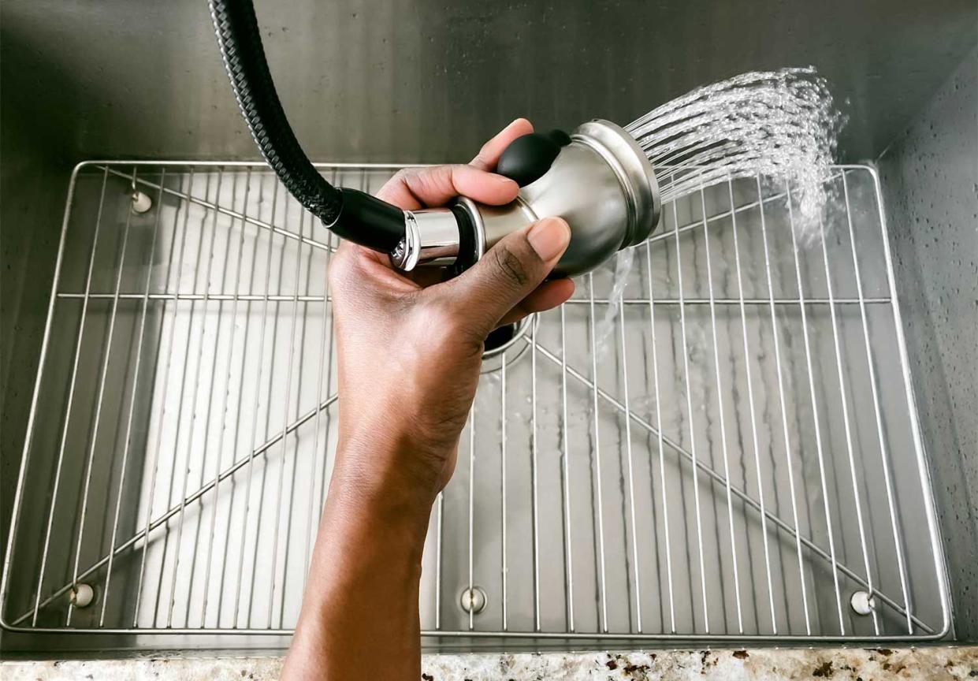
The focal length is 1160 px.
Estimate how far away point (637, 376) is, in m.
0.770
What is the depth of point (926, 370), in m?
0.755
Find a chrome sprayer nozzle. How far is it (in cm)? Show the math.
Location: (564, 191)
Endpoints: (390, 254), (654, 176)
Span in the image = √((654 − 390)² + (254 − 176)²) = 275 px
Actual span ≈ 13.0 cm
Distance = focal length × actual span ÷ span in the image = 1160 × 13.0 ÷ 275 = 54.8 cm
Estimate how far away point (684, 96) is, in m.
0.751
